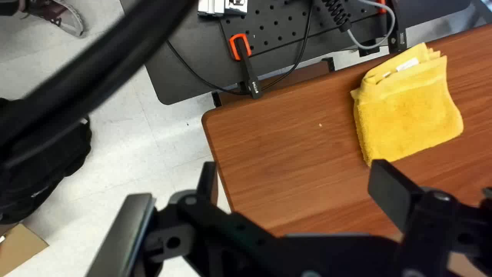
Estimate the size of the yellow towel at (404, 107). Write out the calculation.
Actual span: about 17.3 cm
Endpoints: (392, 58), (416, 151)
Span in the image = sqrt((416 - 392)^2 + (151 - 58)^2) = 96 px
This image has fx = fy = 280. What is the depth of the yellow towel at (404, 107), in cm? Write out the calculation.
Distance from the camera = focal length * actual span / span in the image = 280 * 17.3 / 96 = 50.5 cm
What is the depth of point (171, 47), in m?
0.459
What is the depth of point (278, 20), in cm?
47.9
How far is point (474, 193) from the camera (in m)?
0.587
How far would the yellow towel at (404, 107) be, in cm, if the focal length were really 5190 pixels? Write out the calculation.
Distance from the camera = focal length * actual span / span in the image = 5190 * 17.3 / 96 = 935.3 cm
